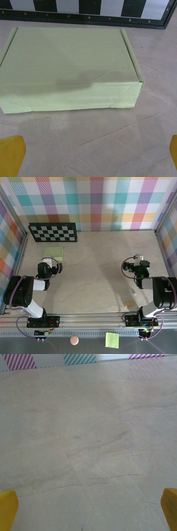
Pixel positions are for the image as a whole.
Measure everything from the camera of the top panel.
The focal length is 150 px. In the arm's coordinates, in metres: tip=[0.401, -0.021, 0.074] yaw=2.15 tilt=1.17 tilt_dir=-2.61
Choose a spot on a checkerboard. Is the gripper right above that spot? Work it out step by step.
Checkerboard: pixel (76, 9)
Going straight down, the gripper lands at: (91, 164)
Gap right in the image ≈ -0.034 m
Gap up in the image ≈ 0.248 m
Image right, in the arm's axes = (cos(yaw), sin(yaw)) = (cos(2.15), sin(2.15)) = (-0.547, 0.837)
Image up, in the arm's axes = (-sin(yaw), cos(yaw)) = (-0.837, -0.547)
Move = gap right · image right + gap up · image up = -0.034 · (-0.547, 0.837) + 0.248 · (-0.837, -0.547) = (-0.189, -0.164) m
Goal = tip + move = (0.401, -0.021) + (-0.189, -0.164) = (0.212, -0.185) m
Length of the move = √((-0.189)² + (-0.164)²) = 0.250 m
Lined up (within 0.02 m)? 0.250 ≥ 0.02, so no
